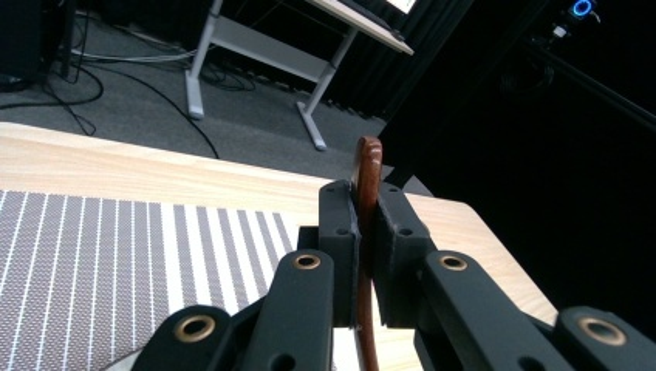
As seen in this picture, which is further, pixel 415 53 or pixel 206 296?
pixel 415 53

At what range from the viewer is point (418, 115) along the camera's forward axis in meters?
1.688

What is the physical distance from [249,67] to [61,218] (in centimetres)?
226.0

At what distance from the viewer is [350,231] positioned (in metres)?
0.082

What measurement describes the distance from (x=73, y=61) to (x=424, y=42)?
2.175m

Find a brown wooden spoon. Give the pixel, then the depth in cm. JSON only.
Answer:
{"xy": [367, 175], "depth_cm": 9.4}

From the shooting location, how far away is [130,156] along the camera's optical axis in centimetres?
36.2

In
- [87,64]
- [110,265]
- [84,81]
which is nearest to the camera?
[110,265]

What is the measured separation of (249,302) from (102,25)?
2199 mm

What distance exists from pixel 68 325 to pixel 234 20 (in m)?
2.027

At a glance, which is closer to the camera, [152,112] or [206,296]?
[206,296]

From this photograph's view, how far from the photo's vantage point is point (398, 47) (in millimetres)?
1712

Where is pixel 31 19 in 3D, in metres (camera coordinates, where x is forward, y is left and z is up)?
(1.099, 0.974, 0.548)

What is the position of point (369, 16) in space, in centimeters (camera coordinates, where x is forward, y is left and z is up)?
(175.3, -21.4, 89.0)

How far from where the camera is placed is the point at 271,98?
227.0 centimetres

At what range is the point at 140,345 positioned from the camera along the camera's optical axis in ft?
0.784

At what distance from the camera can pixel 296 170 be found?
178.0 centimetres

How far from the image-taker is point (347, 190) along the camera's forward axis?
11.1 centimetres
